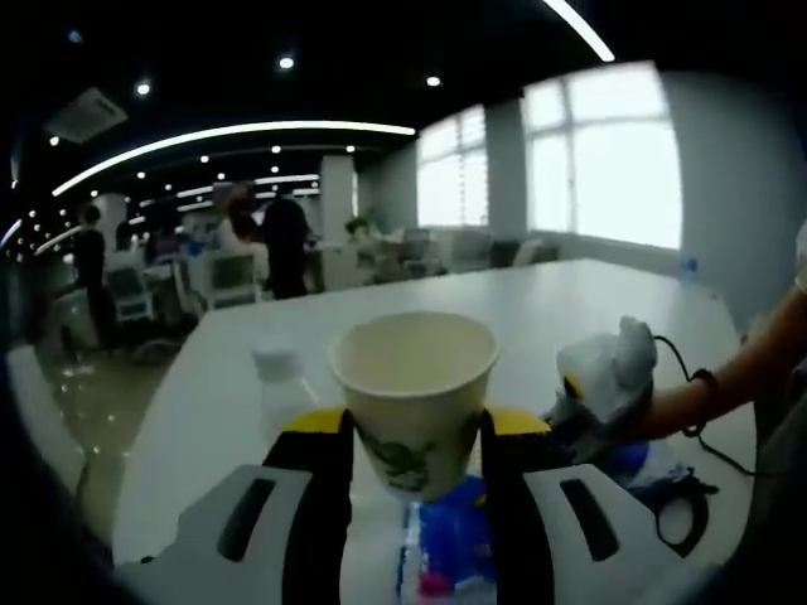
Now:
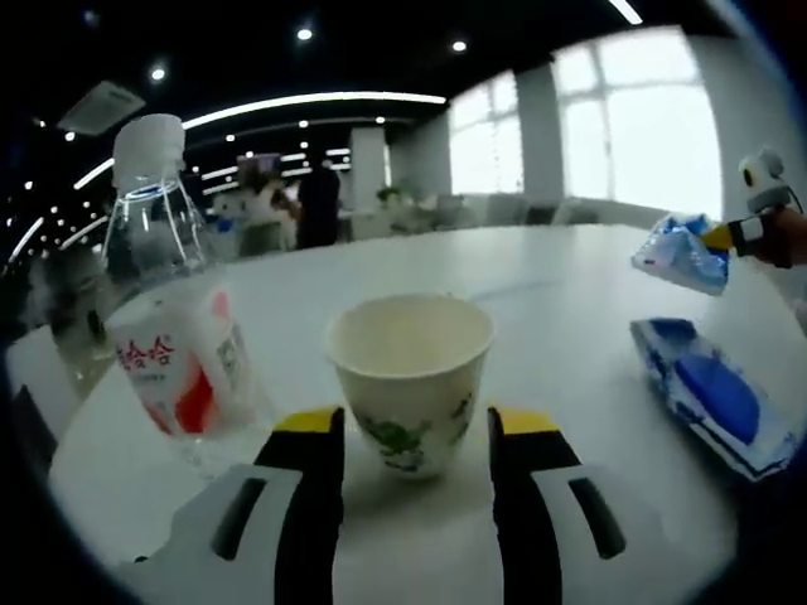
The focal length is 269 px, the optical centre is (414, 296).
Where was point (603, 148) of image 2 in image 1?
[567, 183]
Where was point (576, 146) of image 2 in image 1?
[540, 181]
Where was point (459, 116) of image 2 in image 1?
[427, 148]
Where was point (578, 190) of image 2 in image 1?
[540, 224]
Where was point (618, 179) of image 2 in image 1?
[580, 214]
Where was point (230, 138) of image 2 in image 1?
[204, 158]
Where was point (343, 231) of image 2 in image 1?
[310, 263]
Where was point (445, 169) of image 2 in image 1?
[412, 200]
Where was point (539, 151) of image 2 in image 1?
[503, 186]
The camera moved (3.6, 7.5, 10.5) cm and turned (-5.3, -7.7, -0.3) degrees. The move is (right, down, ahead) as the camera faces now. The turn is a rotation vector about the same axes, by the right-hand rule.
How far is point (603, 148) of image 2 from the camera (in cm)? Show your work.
In image 1: (567, 183)
Lens distortion: too large to triangulate
Depth by eye ≈ 173.7 cm
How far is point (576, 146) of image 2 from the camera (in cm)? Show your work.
In image 1: (540, 181)
Lens distortion: too large to triangulate
Depth by eye ≈ 201.0 cm
